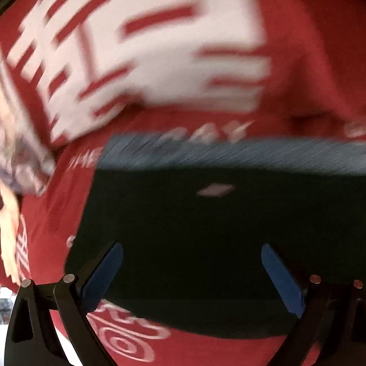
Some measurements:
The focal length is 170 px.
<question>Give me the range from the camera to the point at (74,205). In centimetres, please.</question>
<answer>21.7 centimetres</answer>
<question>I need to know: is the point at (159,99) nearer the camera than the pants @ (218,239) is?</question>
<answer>No</answer>
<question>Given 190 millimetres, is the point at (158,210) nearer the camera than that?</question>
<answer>Yes</answer>
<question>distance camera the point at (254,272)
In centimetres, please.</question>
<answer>11.2 centimetres</answer>
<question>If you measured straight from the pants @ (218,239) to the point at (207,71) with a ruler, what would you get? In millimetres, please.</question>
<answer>139 millimetres</answer>
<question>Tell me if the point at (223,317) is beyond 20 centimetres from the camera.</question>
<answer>No</answer>
